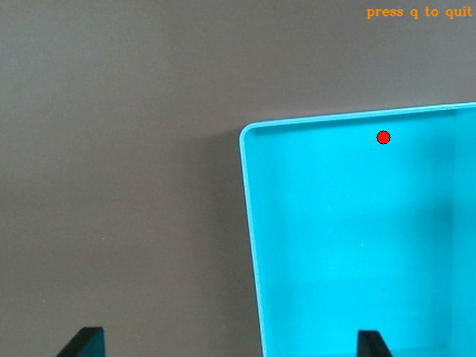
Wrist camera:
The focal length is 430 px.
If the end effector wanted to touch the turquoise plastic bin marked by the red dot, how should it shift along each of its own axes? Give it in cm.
To touch the turquoise plastic bin marked by the red dot, the robot must shift its gripper 14.7 cm to the right, 7.3 cm up and 32.2 cm forward.
